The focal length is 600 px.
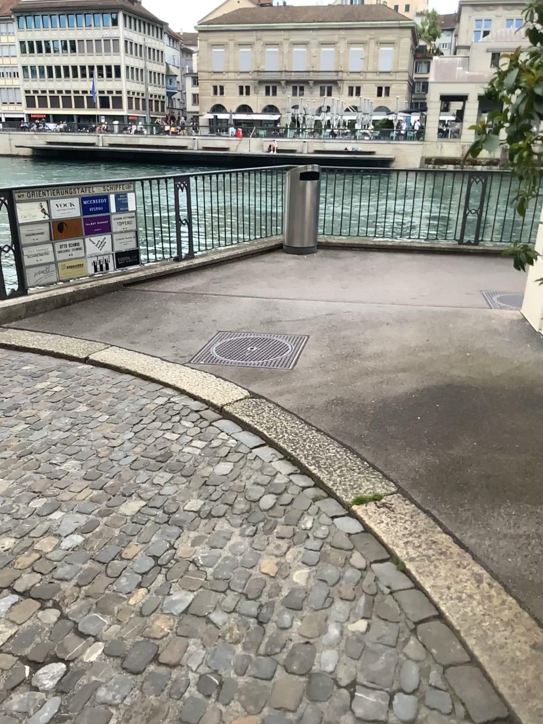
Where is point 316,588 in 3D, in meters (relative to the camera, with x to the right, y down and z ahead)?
(0.17, 0.88, 2.25)

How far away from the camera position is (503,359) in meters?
4.44

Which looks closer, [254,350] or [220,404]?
[220,404]

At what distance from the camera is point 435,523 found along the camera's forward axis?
2627 mm

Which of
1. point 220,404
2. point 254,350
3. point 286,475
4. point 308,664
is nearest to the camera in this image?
point 308,664

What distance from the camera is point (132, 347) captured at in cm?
489

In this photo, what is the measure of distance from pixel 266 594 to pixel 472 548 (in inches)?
34.6

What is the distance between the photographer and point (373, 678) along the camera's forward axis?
6.08ft

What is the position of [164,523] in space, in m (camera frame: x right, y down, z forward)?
(-0.47, 0.75, 2.66)

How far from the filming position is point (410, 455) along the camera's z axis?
3178 millimetres

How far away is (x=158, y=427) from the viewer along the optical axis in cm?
361

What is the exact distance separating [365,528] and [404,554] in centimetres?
22

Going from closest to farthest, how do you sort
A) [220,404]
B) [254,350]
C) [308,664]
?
[308,664]
[220,404]
[254,350]

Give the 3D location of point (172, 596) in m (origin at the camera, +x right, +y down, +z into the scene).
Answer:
(-0.36, 0.90, 2.21)

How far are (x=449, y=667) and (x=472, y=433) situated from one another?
1.68 m

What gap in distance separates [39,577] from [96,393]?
1.93 metres

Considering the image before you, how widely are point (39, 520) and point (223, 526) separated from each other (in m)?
0.82

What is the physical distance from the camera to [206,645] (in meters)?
1.98

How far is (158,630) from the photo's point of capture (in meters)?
2.05

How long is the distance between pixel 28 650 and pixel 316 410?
2.17m

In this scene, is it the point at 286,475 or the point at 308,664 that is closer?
the point at 308,664

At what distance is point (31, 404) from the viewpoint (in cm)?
391
